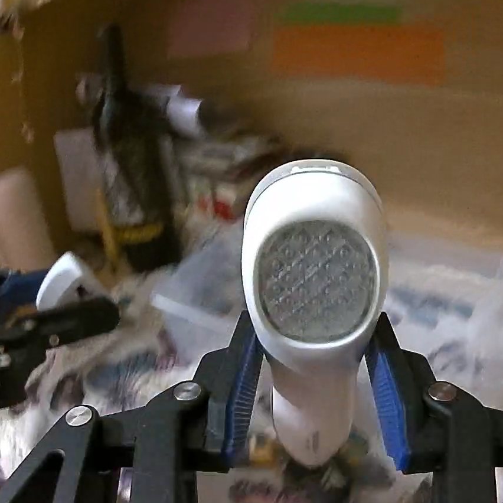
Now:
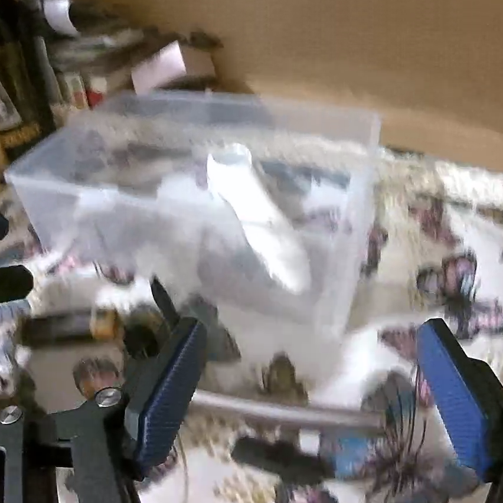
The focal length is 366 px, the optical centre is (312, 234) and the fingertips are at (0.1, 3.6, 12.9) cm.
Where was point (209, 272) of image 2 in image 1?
[359, 404]
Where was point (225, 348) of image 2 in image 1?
[379, 476]
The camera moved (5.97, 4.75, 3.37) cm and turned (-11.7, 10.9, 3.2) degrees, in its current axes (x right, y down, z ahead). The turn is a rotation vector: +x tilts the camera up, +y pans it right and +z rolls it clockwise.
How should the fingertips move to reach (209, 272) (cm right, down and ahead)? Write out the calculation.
Same point in image 1: (359, 404)
Lens distortion: too large to triangulate
Depth ≈ 20.6 cm
Right of the camera ≈ -6.0 cm
Down from the camera ≈ 2.2 cm
From the fingertips = (right, down, depth) - fingertips = (-6.0, 2.2, 20.6) - (0.1, 3.6, 12.9) = (-6.1, -1.4, 7.7) cm
Would closing now pinch that exact spot? no
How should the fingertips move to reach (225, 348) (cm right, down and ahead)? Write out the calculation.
Same point in image 1: (379, 476)
Lens distortion: too large to triangulate
Depth ≈ 19.7 cm
Right of the camera ≈ -4.9 cm
Down from the camera ≈ 6.5 cm
From the fingertips = (right, down, depth) - fingertips = (-4.9, 6.5, 19.7) - (0.1, 3.6, 12.9) = (-5.0, 2.9, 6.8) cm
Would closing now pinch that exact spot? no
